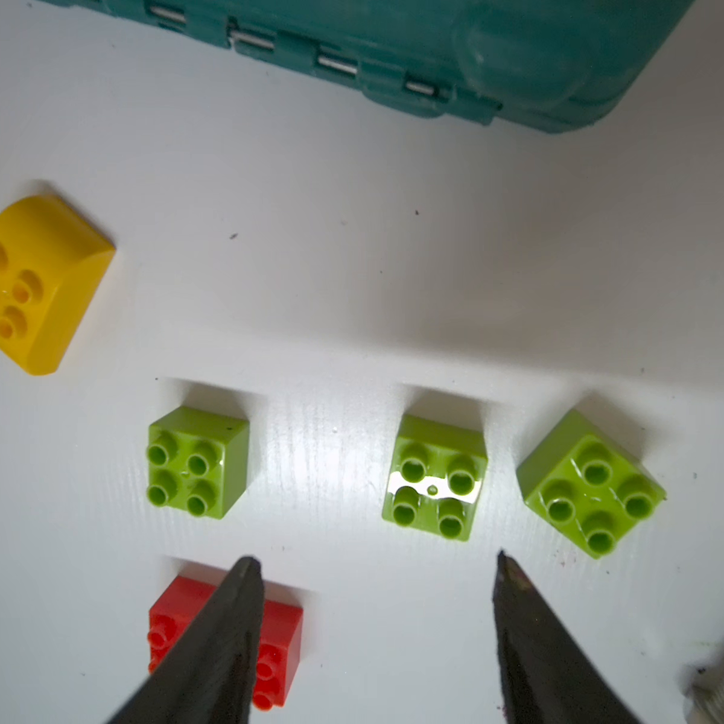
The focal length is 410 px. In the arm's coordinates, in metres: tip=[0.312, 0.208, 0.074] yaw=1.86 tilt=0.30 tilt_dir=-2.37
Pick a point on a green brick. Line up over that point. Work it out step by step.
Green brick: pixel (435, 482)
Spot straight below the gripper: (398, 483)
Offset right in the picture ≈ 0.013 m
Offset up in the picture ≈ 0.001 m
Picture right, in the arm's axes = (cos(yaw), sin(yaw)) = (cos(1.86), sin(1.86)) = (-0.285, 0.958)
Picture up, in the arm's axes = (-sin(yaw), cos(yaw)) = (-0.958, -0.285)
Move = offset right × picture right + offset up × picture up = 0.013 × (-0.285, 0.958) + 0.001 × (-0.958, -0.285) = (-0.005, 0.012) m
Target = tip + move = (0.312, 0.208) + (-0.005, 0.012) = (0.307, 0.220) m
Length of the move = √((-0.005)² + 0.012²) = 0.013 m
Lined up to begin with (within 0.02 m)? 0.013 < 0.02, so yes
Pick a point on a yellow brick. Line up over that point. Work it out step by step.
Yellow brick: pixel (38, 283)
Spot straight below the gripper: (398, 483)
Offset right in the picture ≈ -0.131 m
Offset up in the picture ≈ 0.063 m
Picture right, in the arm's axes = (cos(yaw), sin(yaw)) = (cos(1.86), sin(1.86)) = (-0.285, 0.958)
Picture up, in the arm's axes = (-sin(yaw), cos(yaw)) = (-0.958, -0.285)
Move = offset right × picture right + offset up × picture up = -0.131 × (-0.285, 0.958) + 0.063 × (-0.958, -0.285) = (-0.023, -0.143) m
Target = tip + move = (0.312, 0.208) + (-0.023, -0.143) = (0.289, 0.065) m
Length of the move = √((-0.023)² + (-0.143)²) = 0.145 m
Lined up to begin with (within 0.02 m)? 0.145 ≥ 0.02, so no
